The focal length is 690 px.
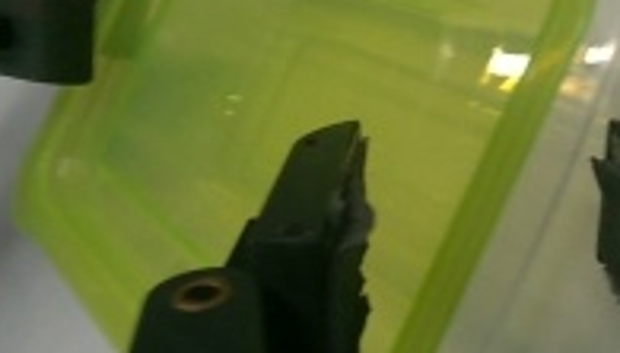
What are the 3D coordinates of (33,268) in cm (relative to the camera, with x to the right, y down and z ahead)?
(-11.0, 3.7, 30.4)

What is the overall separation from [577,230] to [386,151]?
0.06 meters

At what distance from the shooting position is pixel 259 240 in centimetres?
7.6

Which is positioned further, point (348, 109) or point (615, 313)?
point (348, 109)

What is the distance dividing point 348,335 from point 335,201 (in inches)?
0.66

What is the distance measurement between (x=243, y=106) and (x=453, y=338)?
107mm

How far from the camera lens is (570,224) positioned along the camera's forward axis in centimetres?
13.8

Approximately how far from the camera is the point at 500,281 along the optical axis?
146mm

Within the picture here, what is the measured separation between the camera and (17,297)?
30.7 cm

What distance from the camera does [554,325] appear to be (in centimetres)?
13.5

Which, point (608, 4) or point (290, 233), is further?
point (608, 4)

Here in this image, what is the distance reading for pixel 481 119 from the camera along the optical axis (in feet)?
0.52

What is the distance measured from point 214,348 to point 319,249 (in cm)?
1.5

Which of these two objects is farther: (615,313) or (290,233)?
(615,313)

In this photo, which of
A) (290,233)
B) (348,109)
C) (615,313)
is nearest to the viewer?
(290,233)

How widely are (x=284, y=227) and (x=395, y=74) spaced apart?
11.2cm

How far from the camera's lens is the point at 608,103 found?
13.7cm

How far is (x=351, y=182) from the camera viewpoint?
0.09 meters

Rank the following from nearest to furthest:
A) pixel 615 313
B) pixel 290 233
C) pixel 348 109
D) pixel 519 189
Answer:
1. pixel 290 233
2. pixel 615 313
3. pixel 519 189
4. pixel 348 109

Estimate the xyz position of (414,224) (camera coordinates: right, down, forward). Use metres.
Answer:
(0.026, 0.011, 0.166)

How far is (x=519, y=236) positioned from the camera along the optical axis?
14.6 centimetres

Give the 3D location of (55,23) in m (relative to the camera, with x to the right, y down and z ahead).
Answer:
(-0.061, -0.038, 0.179)

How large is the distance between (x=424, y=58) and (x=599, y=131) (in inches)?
2.14
